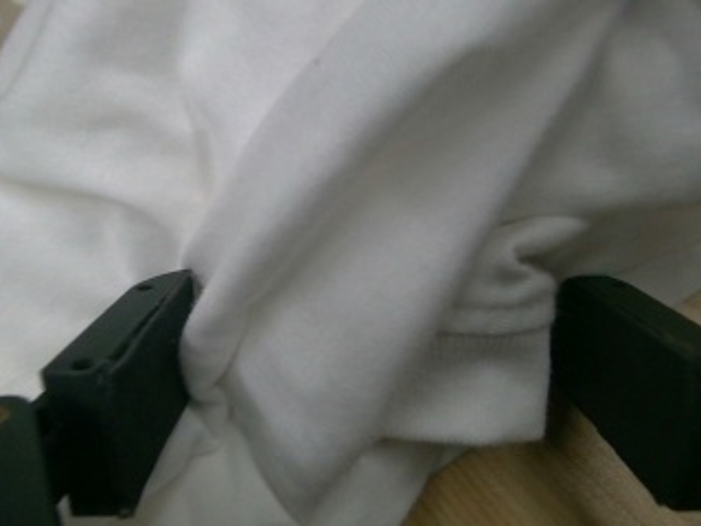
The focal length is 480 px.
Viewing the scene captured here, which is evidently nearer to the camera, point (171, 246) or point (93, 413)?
point (93, 413)

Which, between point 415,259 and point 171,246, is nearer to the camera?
point 415,259

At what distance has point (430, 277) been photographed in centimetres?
6.6

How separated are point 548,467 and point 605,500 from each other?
11 millimetres

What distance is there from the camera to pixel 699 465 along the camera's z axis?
6.2 cm

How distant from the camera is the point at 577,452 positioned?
0.320ft

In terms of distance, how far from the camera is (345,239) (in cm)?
6.9

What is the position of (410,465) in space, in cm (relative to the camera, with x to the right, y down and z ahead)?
(1.1, 3.6, 8.5)

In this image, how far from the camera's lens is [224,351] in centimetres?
8.0

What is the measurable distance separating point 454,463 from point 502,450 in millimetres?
12

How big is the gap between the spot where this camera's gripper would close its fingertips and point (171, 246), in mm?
45

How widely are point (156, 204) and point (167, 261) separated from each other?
12mm

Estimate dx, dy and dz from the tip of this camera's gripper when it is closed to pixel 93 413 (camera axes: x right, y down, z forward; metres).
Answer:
(-0.036, 0.012, -0.055)

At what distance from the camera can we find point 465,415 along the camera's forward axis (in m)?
0.077

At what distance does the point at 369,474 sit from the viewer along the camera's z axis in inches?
3.31

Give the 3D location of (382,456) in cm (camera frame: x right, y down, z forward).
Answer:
(0.6, 3.4, 8.4)

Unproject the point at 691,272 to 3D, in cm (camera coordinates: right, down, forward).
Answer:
(6.9, 0.2, 9.9)

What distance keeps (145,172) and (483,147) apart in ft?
0.219

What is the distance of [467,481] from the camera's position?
3.81 inches

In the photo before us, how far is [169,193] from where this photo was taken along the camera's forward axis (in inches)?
3.73

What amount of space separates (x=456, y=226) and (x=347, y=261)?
0.63 inches
